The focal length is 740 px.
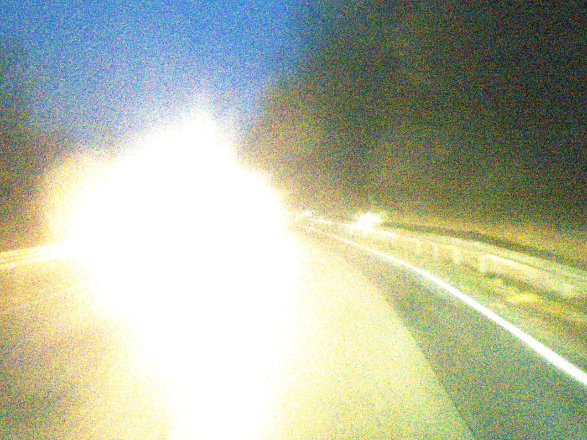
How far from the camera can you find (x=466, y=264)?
778 inches

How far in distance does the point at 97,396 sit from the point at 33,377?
96 centimetres

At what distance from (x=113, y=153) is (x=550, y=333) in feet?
129

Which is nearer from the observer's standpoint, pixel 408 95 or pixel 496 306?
pixel 496 306

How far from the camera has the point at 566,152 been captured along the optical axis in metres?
21.2

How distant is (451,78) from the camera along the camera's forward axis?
31113mm

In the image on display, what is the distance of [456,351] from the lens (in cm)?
808

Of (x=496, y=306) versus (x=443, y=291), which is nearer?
(x=496, y=306)

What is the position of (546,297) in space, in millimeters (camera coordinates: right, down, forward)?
(4535, 1316, 12918)

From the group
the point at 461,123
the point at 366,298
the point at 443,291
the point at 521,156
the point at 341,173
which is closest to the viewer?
the point at 366,298

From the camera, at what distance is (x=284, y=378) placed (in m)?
6.93

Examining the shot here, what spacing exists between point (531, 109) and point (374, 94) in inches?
707

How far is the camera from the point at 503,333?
9.43 meters

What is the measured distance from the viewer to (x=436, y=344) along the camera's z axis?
848 centimetres

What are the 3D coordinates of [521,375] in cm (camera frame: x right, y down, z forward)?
(216, 141, 687)

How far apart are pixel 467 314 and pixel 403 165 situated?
32.2m

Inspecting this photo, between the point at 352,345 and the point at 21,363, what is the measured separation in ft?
11.5

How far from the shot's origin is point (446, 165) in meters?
38.2

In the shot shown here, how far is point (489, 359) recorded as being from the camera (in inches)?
299

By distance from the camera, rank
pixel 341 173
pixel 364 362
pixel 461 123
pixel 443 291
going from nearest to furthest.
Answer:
pixel 364 362, pixel 443 291, pixel 461 123, pixel 341 173

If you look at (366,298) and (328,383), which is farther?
(366,298)

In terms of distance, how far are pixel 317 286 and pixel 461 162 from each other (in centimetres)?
1917

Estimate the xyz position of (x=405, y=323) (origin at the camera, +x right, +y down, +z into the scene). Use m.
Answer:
(1.54, 1.35, 10.04)
